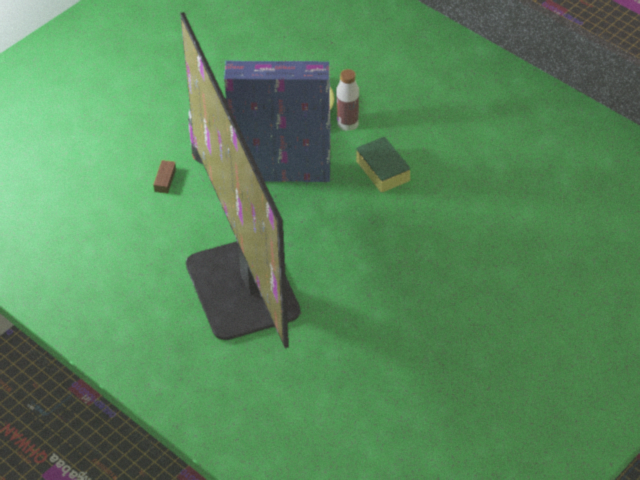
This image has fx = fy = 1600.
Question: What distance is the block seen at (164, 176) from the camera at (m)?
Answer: The block seen at (164, 176) appears at a camera distance of 3.18 meters.

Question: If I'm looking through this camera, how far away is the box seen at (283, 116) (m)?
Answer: The range from the camera to the box seen at (283, 116) is 3.06 meters.

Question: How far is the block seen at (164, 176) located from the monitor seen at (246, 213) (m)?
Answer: The monitor seen at (246, 213) lies at a distance from the block seen at (164, 176) of about 0.48 meters.

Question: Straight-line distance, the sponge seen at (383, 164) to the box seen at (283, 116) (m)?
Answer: The 3D distance between the sponge seen at (383, 164) and the box seen at (283, 116) comes to 0.24 meters.

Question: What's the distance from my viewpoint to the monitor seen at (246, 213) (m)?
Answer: Looking through the camera, the monitor seen at (246, 213) is about 2.74 meters away.

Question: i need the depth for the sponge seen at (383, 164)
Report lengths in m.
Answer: From where the picture was taken, the sponge seen at (383, 164) is about 3.18 meters away.

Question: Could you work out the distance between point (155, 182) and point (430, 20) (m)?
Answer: The distance separating point (155, 182) and point (430, 20) is roughly 0.76 meters.

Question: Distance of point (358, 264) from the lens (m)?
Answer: Point (358, 264) appears at a camera distance of 3.06 meters.

